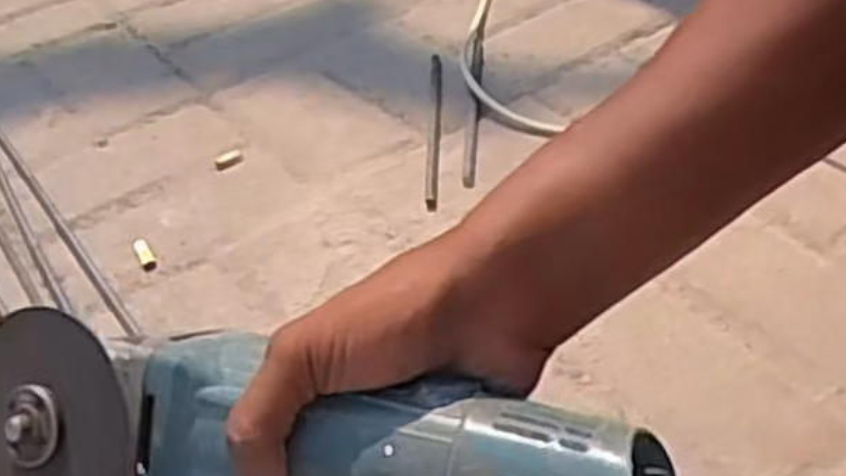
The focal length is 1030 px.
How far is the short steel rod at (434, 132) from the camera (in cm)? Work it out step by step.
Endpoints: (437, 54), (431, 213)
Actual span ≈ 13.9 cm
Apparent span = √((437 - 431)² + (213 - 54)²) = 159 px
Depth = focal length · actual span / apparent span = 1030 · 13.9 / 159 = 90.0 cm
